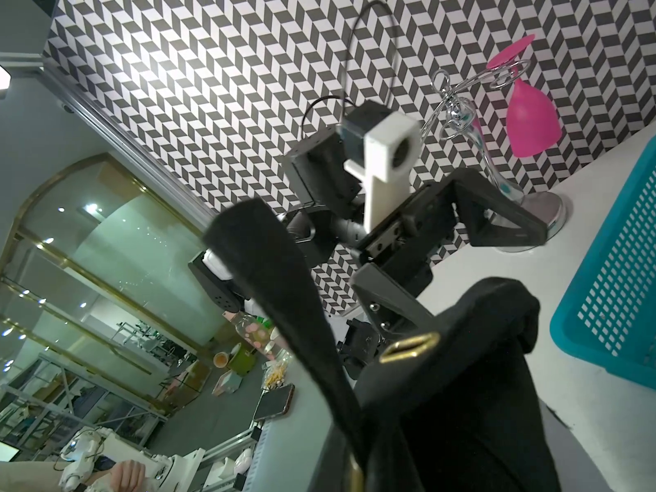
1. At what distance from the camera does the spot at pixel (559, 311) appear (centimetres)?
around 30.3 cm
2. Is the spot at pixel (392, 143) out past 40 cm from the camera?
no
3. What's the depth of the spot at pixel (376, 188) in this frame (centimetres)?
around 19.4 cm
4. Check: the spot at pixel (241, 437) nearer than 200 cm to camera?
yes
5. Could you work out the distance between the spot at pixel (559, 311) and the spot at pixel (402, 75) (centimetres)?
around 46.1 cm
6. I want to know how far the spot at pixel (123, 37) is from the camera. In centimetres, please.
around 58.3 cm
